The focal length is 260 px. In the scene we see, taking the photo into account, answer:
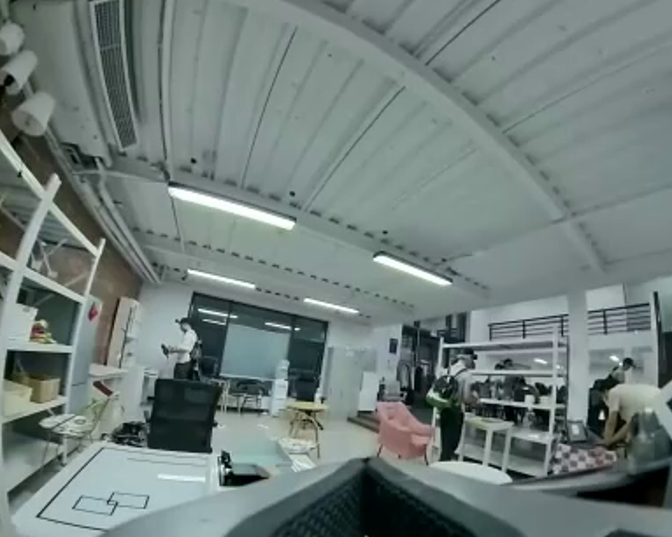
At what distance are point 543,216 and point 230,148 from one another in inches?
121.58

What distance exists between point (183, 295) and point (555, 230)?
249.87 inches

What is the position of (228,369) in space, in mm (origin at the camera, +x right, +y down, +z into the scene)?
(-2185, 1942, 4851)

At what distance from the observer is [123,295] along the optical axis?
174.68 inches

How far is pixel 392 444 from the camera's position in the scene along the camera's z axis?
2.726 metres

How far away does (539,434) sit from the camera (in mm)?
2384

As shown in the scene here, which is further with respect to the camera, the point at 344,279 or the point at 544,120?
the point at 344,279

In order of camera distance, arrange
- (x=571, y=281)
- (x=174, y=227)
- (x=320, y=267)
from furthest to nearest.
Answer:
(x=320, y=267), (x=174, y=227), (x=571, y=281)

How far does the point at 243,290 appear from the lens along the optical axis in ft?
17.561

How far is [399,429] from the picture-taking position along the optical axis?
107.98 inches

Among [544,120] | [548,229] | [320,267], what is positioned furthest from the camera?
[320,267]

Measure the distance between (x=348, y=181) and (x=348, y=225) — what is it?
758 mm

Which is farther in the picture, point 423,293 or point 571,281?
point 423,293

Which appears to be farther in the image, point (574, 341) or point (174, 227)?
point (174, 227)

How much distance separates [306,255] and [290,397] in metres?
2.916

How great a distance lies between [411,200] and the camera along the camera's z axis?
2.675 m

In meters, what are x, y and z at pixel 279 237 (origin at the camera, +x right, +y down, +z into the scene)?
(-0.796, -0.447, 3.819)

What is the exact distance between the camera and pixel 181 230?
3871 mm

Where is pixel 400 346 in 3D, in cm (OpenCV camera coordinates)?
(129.1, 152.7, 495.7)

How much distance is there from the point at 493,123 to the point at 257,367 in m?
5.244

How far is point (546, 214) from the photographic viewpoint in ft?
7.543

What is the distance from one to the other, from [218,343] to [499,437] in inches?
213.41

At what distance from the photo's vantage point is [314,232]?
10.161ft
